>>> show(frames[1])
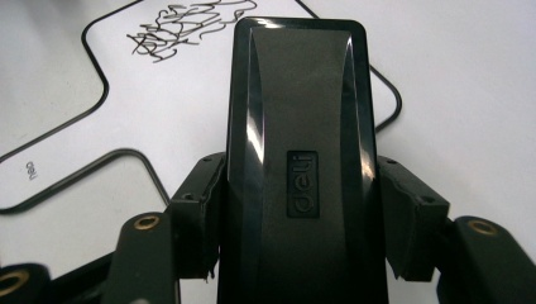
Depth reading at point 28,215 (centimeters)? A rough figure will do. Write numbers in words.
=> Sixteen centimetres
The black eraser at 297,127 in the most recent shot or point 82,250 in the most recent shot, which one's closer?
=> The black eraser at 297,127 in the most recent shot
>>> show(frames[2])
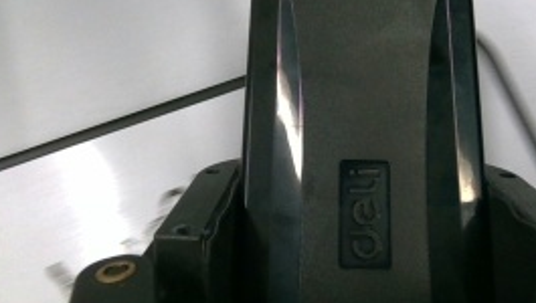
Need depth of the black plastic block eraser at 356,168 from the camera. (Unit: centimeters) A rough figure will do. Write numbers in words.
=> Eight centimetres
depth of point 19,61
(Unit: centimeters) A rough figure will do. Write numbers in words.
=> Thirteen centimetres
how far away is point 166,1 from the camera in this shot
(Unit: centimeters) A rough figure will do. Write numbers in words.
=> Fourteen centimetres
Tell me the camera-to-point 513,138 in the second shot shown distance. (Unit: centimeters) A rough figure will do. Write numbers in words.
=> Twelve centimetres
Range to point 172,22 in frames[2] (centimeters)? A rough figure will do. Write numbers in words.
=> Thirteen centimetres
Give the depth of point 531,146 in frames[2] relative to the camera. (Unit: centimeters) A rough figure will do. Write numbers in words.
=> Twelve centimetres
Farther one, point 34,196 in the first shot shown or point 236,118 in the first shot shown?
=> Point 34,196 in the first shot shown
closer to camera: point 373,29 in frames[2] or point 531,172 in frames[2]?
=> Point 373,29 in frames[2]
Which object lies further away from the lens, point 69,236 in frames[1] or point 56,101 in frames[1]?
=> Point 56,101 in frames[1]
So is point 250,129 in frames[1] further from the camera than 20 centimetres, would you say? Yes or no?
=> No
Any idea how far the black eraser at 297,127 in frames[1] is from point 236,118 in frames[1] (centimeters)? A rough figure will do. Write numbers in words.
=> Two centimetres
